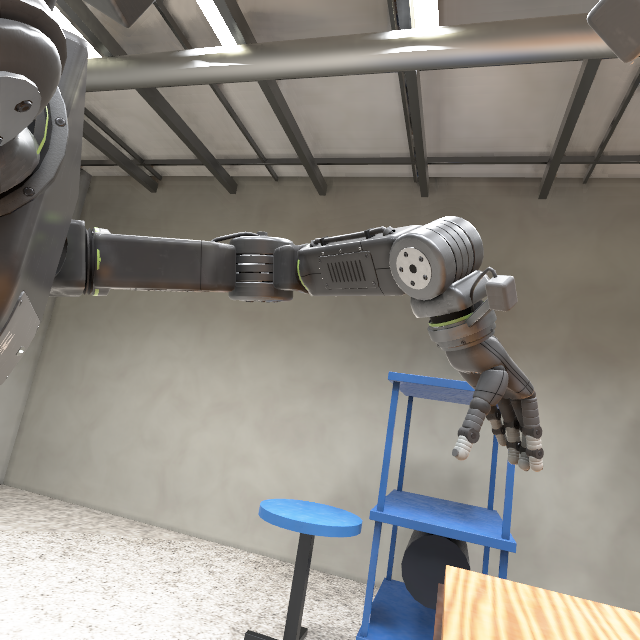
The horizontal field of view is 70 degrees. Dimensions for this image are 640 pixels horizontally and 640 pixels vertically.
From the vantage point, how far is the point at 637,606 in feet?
9.387

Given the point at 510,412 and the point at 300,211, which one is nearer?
the point at 510,412

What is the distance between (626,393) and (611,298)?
68.2cm

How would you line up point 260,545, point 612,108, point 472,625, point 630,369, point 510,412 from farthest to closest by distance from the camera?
point 260,545 → point 630,369 → point 612,108 → point 472,625 → point 510,412

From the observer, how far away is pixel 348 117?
3.339 metres

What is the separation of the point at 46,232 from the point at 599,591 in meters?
3.738

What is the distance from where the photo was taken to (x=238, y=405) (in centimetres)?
390.2

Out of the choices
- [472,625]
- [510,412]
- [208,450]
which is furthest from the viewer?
[208,450]

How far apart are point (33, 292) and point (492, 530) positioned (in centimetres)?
225.0

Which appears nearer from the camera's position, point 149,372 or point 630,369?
point 630,369

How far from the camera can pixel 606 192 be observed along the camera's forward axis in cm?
351.0

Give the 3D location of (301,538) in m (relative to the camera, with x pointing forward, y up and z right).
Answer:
(2.170, -1.034, -0.088)

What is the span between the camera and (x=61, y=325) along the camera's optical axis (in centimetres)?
462.4

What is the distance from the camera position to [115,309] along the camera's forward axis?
4.491m

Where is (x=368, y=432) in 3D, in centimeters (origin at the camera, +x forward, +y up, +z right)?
(355.7, -87.3, 37.6)

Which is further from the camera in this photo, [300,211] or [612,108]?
[300,211]

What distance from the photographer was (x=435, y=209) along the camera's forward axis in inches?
151.52

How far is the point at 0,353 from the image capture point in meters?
0.300

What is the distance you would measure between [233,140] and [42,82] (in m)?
4.014

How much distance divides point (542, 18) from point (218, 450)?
3553mm

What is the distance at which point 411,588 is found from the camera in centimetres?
215.6

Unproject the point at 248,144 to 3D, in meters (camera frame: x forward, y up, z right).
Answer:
(3.902, 1.494, -0.608)

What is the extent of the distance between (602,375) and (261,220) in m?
3.046
